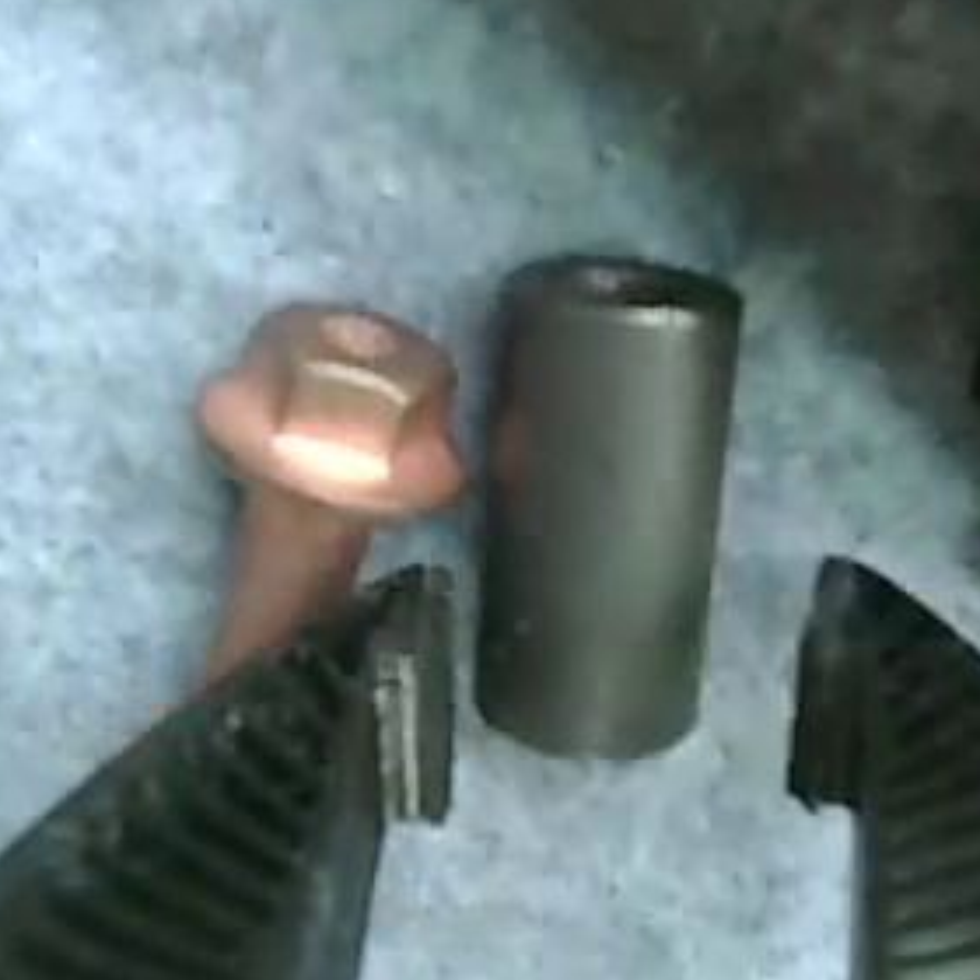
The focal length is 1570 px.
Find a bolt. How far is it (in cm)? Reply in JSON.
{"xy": [323, 425], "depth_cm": 11.0}
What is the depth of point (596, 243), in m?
0.120
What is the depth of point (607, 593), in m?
0.112
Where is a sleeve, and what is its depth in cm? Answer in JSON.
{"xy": [607, 470], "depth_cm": 11.0}
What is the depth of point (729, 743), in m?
0.132
